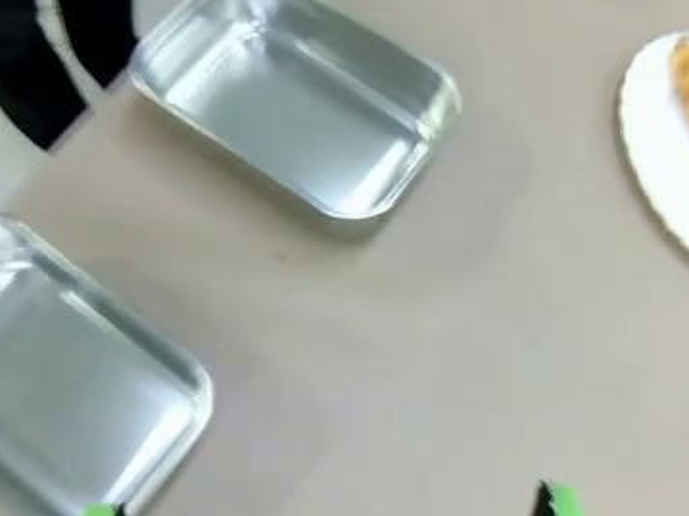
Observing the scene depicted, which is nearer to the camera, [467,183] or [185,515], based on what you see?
[185,515]

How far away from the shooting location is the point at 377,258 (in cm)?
44.5

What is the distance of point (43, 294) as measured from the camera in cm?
40.8

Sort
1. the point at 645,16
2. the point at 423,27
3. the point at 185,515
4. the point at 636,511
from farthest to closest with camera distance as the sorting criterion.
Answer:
the point at 645,16, the point at 423,27, the point at 636,511, the point at 185,515

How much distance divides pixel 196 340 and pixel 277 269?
67mm

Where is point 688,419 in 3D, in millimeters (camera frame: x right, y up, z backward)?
(238, -104, -431)

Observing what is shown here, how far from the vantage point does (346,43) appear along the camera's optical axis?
45.8cm

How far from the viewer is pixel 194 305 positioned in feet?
1.38

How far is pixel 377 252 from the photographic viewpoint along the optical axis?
44.6cm

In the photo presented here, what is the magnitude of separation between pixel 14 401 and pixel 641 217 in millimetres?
443

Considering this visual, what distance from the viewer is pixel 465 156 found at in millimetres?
477

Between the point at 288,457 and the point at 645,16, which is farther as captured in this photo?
the point at 645,16

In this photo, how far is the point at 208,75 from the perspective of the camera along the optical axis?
468 mm

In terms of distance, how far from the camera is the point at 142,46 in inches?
16.33

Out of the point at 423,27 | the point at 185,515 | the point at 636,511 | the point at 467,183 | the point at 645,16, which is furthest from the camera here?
the point at 645,16

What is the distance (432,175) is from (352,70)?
0.09 m

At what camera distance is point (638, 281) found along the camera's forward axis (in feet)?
1.51

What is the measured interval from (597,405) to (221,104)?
320 mm

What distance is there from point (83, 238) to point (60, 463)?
145 millimetres

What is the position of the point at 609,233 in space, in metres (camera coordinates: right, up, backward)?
(0.187, 0.020, -0.470)

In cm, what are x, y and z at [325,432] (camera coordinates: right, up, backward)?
(-1.1, -10.3, -40.4)

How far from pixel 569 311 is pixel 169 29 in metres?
0.32

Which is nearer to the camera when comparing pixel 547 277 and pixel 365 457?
pixel 365 457
